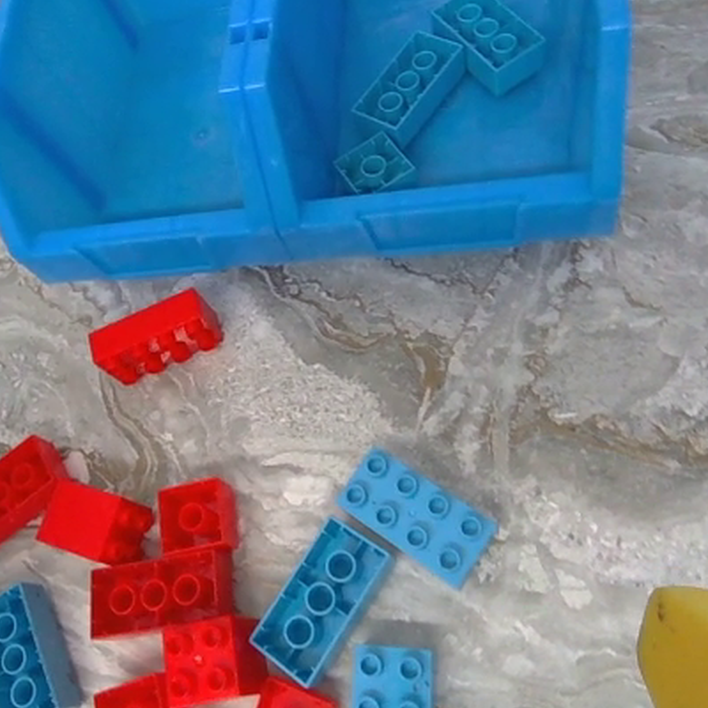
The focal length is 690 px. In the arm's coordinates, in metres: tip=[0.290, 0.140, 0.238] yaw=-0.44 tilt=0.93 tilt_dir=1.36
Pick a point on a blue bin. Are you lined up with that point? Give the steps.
Blue bin: pixel (160, 121)
Going straight down, the gripper lands at: (460, 672)
Gap right in the picture ≈ -0.153 m
Gap up in the picture ≈ 0.337 m
Picture right, in the arm's axes = (cos(yaw), sin(yaw)) = (cos(-0.44), sin(-0.44)) = (0.905, -0.426)
Picture up, in the arm's axes = (-sin(yaw), cos(yaw)) = (0.426, 0.905)
Move = gap right × picture right + gap up × picture up = -0.153 × (0.905, -0.426) + 0.337 × (0.426, 0.905) = (0.005, 0.370) m
Target = tip + move = (0.290, 0.140) + (0.005, 0.370) = (0.295, 0.510) m
Length of the move = √(0.005² + 0.370²) = 0.370 m
Lined up (within 0.02 m)? 0.370 ≥ 0.02, so no
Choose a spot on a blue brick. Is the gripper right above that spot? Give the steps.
Blue brick: pixel (430, 524)
Going straight down, the gripper lands at: (460, 672)
Gap right in the picture ≈ -0.004 m
Gap up in the picture ≈ 0.057 m
Picture right, in the arm's axes = (cos(yaw), sin(yaw)) = (cos(-0.44), sin(-0.44)) = (0.905, -0.426)
Picture up, in the arm's axes = (-sin(yaw), cos(yaw)) = (0.426, 0.905)
Move = gap right × picture right + gap up × picture up = -0.004 × (0.905, -0.426) + 0.057 × (0.426, 0.905) = (0.021, 0.053) m
Target = tip + move = (0.290, 0.140) + (0.021, 0.053) = (0.311, 0.193) m
Length of the move = √(0.021² + 0.053²) = 0.057 m
Lined up (within 0.02 m)? 0.057 ≥ 0.02, so no
